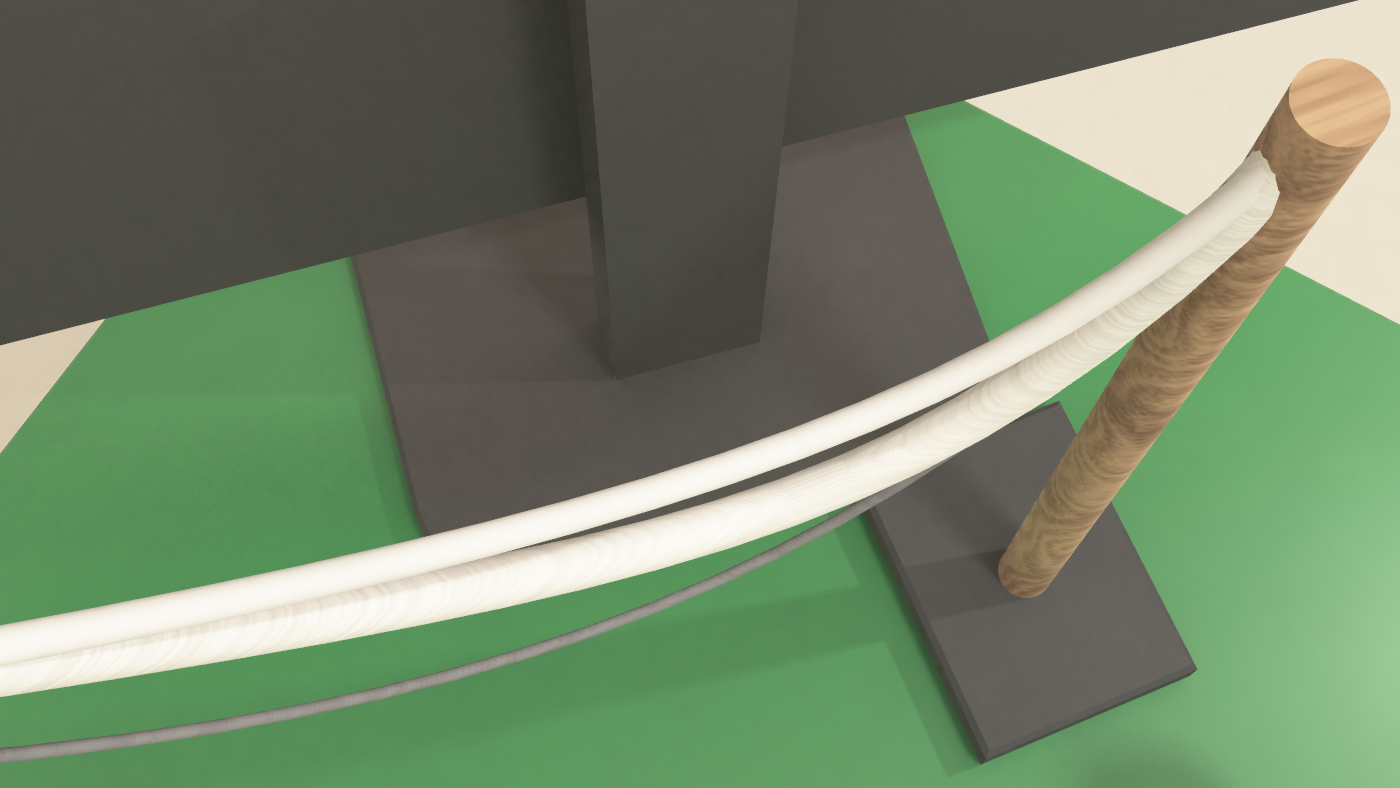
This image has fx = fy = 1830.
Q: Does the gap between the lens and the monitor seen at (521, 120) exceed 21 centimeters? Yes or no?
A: Yes
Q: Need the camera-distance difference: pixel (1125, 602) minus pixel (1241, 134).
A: About -110.6 centimeters
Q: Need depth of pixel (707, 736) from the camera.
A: About 63.4 centimeters
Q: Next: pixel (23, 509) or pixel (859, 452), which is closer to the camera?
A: Pixel (859, 452)
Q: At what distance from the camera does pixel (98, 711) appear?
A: About 63.4 centimeters
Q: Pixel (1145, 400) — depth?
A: About 45.9 centimeters
